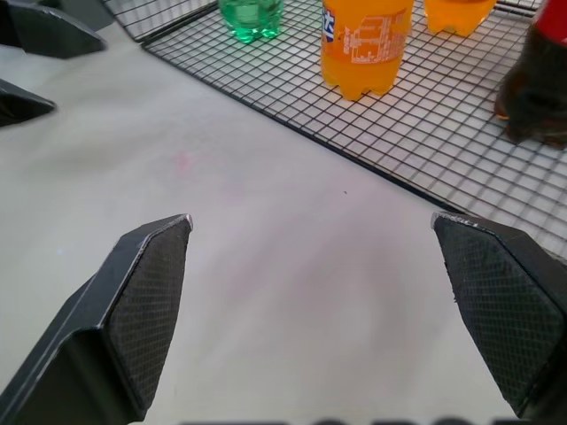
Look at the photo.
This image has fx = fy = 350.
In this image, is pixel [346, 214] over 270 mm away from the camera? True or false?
False
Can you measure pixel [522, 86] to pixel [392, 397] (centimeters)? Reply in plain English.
As the crow flies, pixel [522, 86] to pixel [392, 397] is 20.1 cm.
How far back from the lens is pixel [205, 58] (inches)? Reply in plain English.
Looking through the camera, pixel [205, 58] is about 13.4 in away.
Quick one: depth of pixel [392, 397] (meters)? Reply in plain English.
In this image, the depth of pixel [392, 397] is roughly 0.148 m.
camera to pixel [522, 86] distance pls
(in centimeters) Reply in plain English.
Pixel [522, 86] appears at a camera distance of 21.5 cm.
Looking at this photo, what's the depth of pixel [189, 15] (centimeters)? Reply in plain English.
Measured from the camera, pixel [189, 15] is 39.2 cm away.
